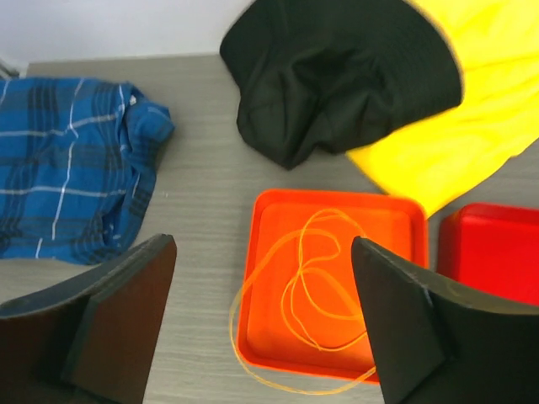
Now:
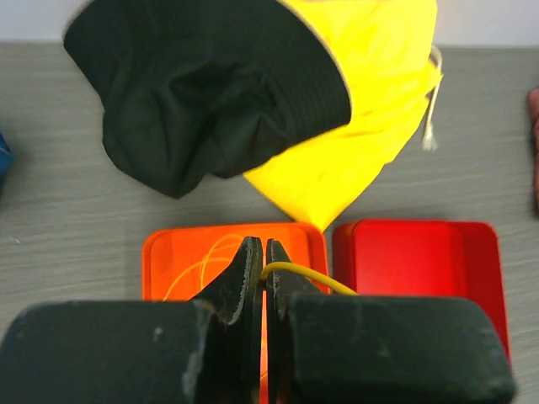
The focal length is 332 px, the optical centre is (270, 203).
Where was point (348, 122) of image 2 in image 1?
[459, 103]
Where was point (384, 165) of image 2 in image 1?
[509, 158]
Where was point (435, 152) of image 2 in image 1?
out of view
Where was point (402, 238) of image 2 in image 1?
[529, 239]
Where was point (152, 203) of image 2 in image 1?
[268, 176]
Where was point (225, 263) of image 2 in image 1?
[322, 236]
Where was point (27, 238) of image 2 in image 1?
[173, 194]
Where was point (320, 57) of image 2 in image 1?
[431, 37]
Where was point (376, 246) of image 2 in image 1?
[492, 242]
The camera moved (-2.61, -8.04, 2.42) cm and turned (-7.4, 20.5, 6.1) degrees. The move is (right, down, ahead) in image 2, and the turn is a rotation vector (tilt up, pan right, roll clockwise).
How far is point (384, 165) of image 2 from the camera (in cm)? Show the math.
In image 1: (509, 158)
Lens distortion: small
Corrected for the turn = (509, 158) rotated by (7.4, -20.5, -6.1) degrees = (357, 108)
Parallax in y = 108 - 165 = -57 px
Pixels from centre = 108 - 203 = -95 px
Depth = (focal length * move down - pixels from centre * move ahead) / parallax = (332 * (-8.04) - (-95) * 2.42) / (-57) = (-2669.28 - (-229.9)) / (-57) = -2439.38 / (-57) = 42.8 cm
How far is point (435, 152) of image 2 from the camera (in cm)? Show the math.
In image 1: out of view, so can't triangulate
Estimated depth ≈ 45.0 cm
